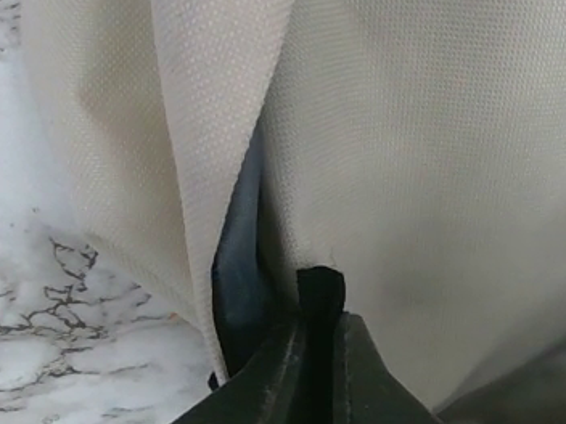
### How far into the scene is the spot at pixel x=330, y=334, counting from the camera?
about 13.0 cm

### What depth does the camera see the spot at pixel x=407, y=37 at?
about 14.2 cm

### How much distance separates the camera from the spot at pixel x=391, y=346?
about 17.6 cm

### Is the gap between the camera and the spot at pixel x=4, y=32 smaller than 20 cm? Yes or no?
yes

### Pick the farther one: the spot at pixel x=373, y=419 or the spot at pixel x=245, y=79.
the spot at pixel x=245, y=79

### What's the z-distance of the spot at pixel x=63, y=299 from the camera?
about 18.4 cm

